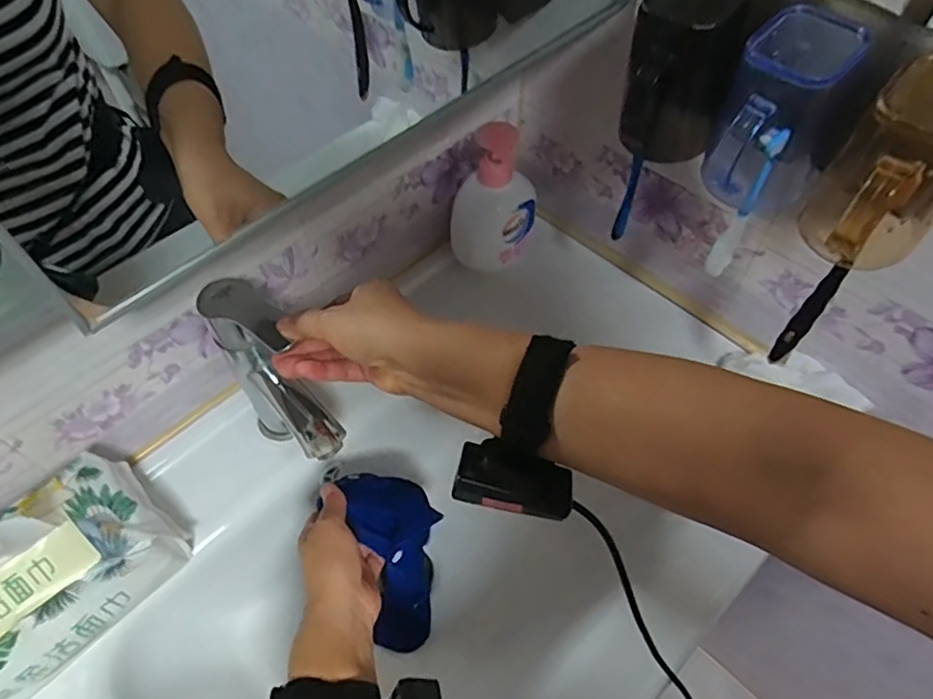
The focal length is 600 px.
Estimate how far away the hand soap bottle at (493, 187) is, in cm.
65.9
